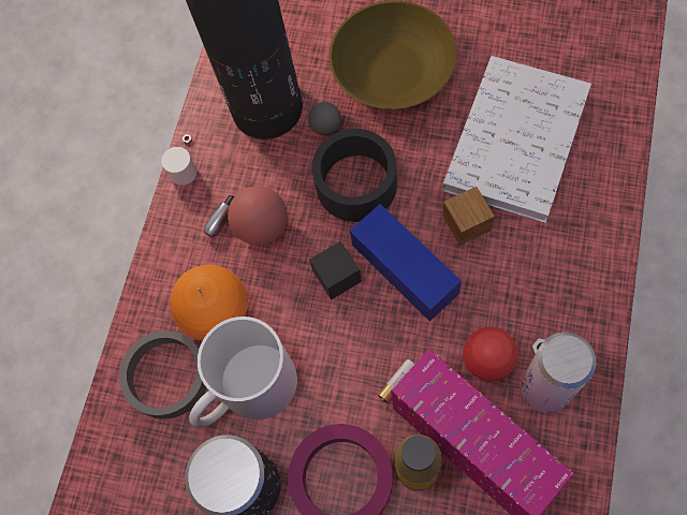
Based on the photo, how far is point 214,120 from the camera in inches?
40.74

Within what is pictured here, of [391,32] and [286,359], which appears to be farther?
[391,32]

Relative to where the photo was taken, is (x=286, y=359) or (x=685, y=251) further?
(x=685, y=251)

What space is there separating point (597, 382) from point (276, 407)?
0.339 m

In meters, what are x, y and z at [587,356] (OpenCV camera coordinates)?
(0.222, 0.090, 0.762)

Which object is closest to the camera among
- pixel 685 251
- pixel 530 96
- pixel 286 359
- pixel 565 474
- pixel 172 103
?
pixel 565 474

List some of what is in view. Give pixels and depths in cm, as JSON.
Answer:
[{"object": "can", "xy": [558, 371], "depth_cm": 76.0}, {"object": "book", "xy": [517, 137], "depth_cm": 97.0}]

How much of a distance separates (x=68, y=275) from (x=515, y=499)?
1.171 m

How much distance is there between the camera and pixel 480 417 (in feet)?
2.584

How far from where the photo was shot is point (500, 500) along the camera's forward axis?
82.1 centimetres

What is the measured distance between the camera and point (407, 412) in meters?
0.834

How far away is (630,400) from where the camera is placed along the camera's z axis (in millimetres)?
1505

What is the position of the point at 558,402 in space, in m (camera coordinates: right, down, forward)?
(0.211, 0.143, 0.821)

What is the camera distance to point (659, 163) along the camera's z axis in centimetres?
166.2

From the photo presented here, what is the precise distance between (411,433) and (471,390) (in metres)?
0.116

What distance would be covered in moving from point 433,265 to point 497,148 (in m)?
0.172

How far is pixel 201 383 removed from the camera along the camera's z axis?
895mm

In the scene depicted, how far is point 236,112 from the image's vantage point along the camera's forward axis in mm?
976
